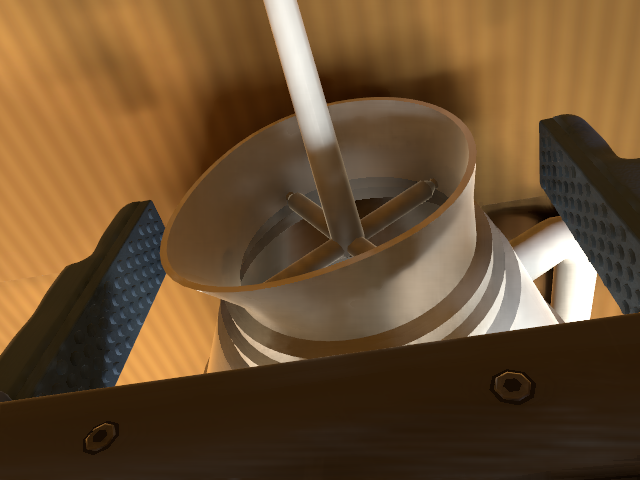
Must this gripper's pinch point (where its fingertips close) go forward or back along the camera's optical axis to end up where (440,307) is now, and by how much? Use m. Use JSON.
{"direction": "back", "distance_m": 0.028}

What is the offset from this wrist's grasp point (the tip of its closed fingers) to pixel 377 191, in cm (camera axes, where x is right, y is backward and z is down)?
(1.5, -3.3, -0.3)

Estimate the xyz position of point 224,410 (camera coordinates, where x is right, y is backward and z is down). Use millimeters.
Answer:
(-12, -64, 21)

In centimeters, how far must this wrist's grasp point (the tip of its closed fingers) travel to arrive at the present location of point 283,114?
5.9

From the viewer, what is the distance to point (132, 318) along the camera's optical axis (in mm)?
134

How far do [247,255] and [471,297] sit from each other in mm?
75

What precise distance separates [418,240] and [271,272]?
11.1cm

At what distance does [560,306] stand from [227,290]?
0.192 metres

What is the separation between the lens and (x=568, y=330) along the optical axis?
0.062 m

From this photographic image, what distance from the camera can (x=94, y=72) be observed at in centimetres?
18.7

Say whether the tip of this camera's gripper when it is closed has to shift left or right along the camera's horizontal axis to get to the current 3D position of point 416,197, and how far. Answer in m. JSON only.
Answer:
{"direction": "right", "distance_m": 0.022}

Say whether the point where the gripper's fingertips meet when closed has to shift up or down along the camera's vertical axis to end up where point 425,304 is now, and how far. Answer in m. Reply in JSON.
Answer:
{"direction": "down", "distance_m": 0.029}

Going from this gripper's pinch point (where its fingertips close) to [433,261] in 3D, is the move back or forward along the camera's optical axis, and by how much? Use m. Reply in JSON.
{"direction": "back", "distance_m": 0.036}

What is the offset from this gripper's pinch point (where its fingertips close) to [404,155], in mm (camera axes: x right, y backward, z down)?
(20, -9, -12)

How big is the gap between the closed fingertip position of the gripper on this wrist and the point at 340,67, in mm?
57

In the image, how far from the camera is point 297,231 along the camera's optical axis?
200mm

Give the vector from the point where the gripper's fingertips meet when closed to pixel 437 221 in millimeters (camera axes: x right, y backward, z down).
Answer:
(19, 44, 10)

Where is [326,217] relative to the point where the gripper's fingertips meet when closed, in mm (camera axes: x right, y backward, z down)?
(-4, 12, 8)

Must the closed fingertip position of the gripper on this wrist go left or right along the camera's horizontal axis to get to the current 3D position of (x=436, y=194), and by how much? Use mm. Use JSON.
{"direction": "right", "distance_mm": 32}

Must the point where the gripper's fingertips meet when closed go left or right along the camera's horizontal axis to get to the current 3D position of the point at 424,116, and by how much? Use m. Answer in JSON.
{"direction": "right", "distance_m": 0.023}
